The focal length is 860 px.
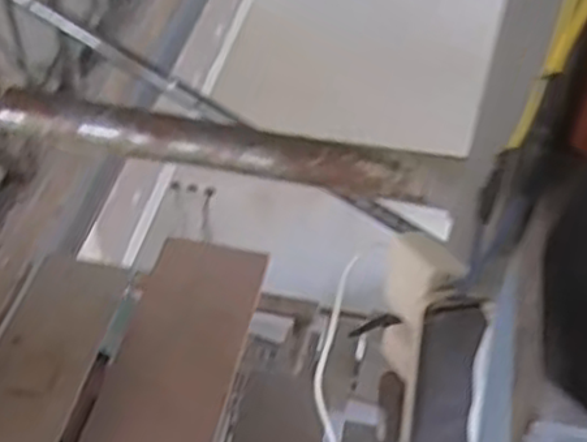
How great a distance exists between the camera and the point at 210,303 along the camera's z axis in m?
2.222

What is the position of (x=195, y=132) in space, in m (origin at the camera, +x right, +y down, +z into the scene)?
(-0.092, -0.083, 0.815)

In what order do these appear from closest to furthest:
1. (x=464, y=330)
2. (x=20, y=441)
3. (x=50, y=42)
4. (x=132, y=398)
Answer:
(x=464, y=330), (x=20, y=441), (x=132, y=398), (x=50, y=42)

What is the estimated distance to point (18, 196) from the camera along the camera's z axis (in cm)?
228.4

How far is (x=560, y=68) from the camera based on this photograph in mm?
374

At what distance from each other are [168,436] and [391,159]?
1479 mm

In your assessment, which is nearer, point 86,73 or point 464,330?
point 464,330

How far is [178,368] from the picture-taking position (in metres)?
2.158

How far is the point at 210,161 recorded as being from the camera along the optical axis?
0.816 meters

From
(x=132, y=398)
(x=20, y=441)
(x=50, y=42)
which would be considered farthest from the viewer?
(x=50, y=42)

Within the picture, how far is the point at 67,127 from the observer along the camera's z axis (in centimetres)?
84.2

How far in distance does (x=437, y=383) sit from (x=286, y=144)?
379 millimetres

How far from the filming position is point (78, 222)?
8.939 ft

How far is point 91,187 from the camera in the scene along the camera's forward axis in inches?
112.20

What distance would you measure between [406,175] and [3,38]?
1.892m

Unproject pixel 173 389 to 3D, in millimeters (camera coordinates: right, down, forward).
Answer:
(-300, 422, 2142)

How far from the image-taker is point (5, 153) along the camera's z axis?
7.429ft

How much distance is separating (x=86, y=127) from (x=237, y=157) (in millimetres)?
149

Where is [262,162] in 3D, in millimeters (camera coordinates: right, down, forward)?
(-29, -55, 816)

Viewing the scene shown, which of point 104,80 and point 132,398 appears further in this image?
point 104,80

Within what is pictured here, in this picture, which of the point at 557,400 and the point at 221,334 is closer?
the point at 557,400

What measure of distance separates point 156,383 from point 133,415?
0.310 feet

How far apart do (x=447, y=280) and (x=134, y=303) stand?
68.89 inches
